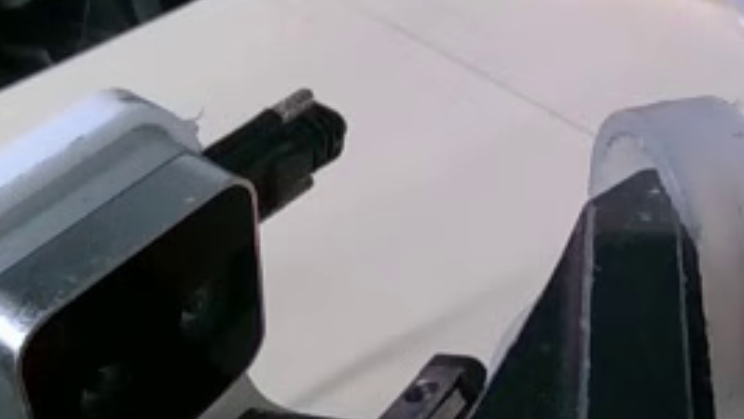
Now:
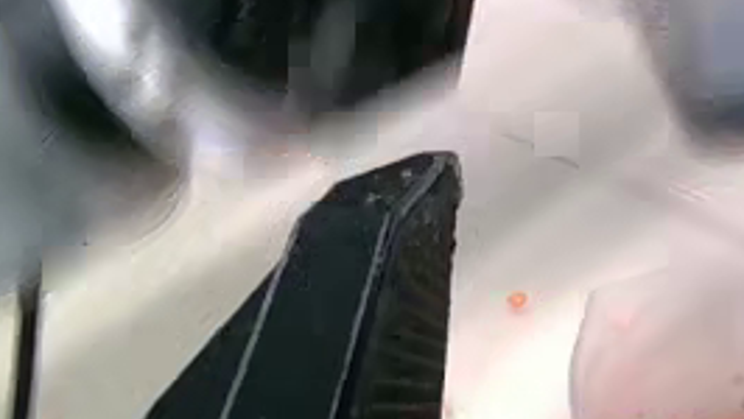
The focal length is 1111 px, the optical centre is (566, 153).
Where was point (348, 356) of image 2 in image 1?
on the gripper
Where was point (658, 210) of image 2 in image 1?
out of view
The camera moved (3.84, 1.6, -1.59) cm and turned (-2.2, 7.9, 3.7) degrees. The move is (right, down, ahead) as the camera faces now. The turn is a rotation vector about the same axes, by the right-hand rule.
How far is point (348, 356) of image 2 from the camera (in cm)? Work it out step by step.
Same point in image 1: it moves with the camera, so can't triangulate
Depth ≈ 6.7 cm
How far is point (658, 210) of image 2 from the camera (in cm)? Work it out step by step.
Same point in image 1: out of view, so can't triangulate
Depth ≈ 44.4 cm
